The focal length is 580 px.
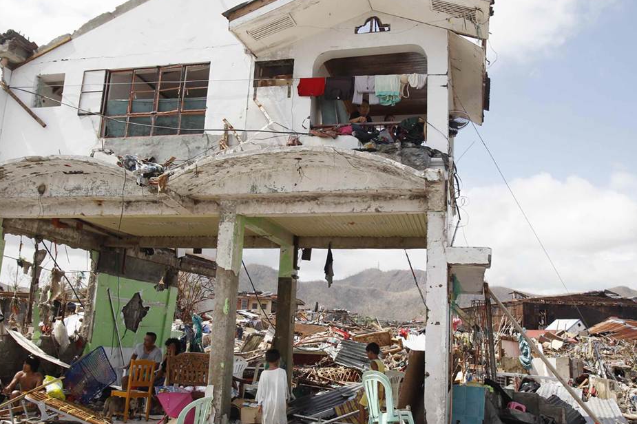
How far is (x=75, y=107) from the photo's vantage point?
1214 centimetres

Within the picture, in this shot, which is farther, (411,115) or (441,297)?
(411,115)

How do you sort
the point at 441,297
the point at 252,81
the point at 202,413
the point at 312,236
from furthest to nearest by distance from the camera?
1. the point at 312,236
2. the point at 252,81
3. the point at 441,297
4. the point at 202,413

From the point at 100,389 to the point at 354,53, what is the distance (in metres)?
8.70

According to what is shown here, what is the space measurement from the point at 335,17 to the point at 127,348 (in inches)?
423

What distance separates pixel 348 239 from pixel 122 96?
19.1ft

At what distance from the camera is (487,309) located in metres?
10.6

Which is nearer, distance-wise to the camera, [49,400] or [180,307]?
[49,400]

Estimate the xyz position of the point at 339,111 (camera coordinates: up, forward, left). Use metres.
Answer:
(1.87, 10.73, -0.40)

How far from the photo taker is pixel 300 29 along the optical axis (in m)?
10.7

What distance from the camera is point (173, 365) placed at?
1173cm

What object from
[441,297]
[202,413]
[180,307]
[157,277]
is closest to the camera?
[202,413]

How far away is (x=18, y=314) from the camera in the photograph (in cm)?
2575

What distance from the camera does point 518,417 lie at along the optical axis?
10.3 m

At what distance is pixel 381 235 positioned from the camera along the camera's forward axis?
13.1 meters

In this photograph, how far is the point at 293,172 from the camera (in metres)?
9.82

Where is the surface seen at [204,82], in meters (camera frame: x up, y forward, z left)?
(2.61, 11.71, 2.28)

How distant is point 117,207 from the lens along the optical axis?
1134 cm

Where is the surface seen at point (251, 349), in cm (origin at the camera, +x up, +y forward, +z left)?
(-522, 2234, 253)

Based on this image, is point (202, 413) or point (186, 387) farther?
point (186, 387)

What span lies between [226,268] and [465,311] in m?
7.24

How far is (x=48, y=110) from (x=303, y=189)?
6.19 m

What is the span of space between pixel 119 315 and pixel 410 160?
1012 cm
